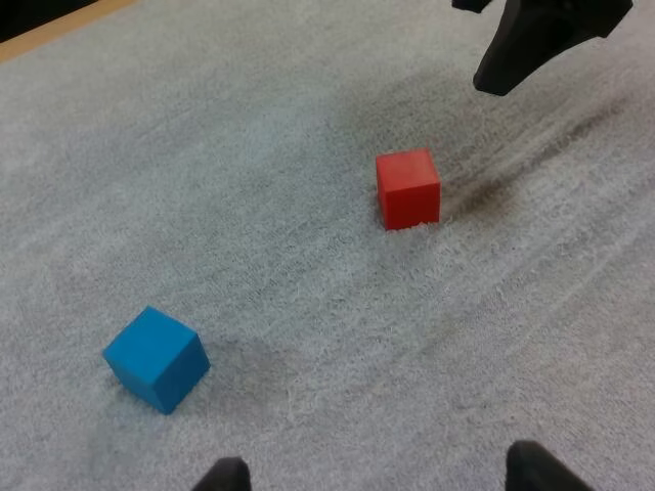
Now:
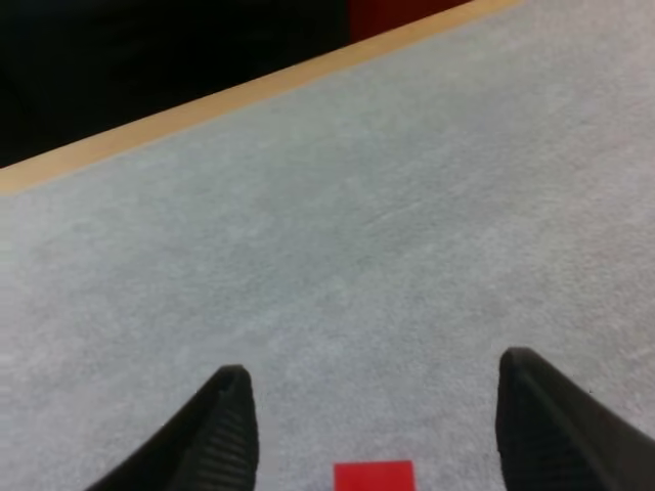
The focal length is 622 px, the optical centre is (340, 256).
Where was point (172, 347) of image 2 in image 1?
out of view
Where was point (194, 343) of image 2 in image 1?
out of view
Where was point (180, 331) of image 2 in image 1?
out of view
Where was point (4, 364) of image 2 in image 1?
out of view
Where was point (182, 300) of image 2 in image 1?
out of view
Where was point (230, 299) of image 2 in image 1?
out of view
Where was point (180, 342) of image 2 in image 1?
out of view
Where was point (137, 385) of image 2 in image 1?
out of view
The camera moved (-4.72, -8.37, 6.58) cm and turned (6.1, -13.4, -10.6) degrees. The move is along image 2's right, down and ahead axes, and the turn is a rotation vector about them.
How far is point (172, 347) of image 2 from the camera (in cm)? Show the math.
Same point in image 1: out of view, so can't triangulate
Depth by eye ≈ 31.5 cm
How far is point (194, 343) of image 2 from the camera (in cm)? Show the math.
Same point in image 1: out of view, so can't triangulate
Depth by eye ≈ 31.6 cm
